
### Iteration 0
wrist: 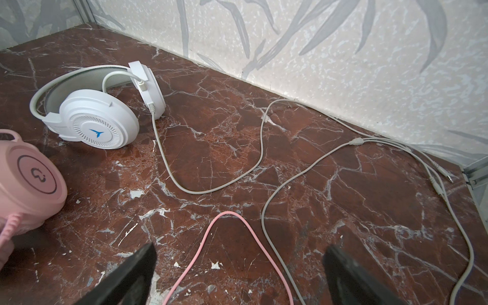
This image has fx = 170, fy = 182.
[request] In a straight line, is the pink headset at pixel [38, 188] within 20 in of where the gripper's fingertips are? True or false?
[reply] true
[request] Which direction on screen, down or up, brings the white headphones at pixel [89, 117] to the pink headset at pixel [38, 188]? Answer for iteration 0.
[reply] down
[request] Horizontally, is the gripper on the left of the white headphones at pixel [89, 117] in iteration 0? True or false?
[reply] false

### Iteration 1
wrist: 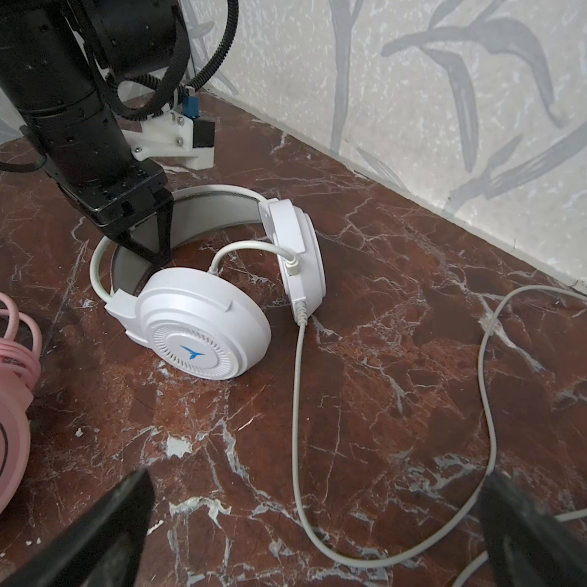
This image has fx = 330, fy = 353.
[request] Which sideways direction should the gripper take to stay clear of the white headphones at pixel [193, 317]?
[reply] right
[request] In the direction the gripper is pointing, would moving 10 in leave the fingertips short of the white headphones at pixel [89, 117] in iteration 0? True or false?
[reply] false
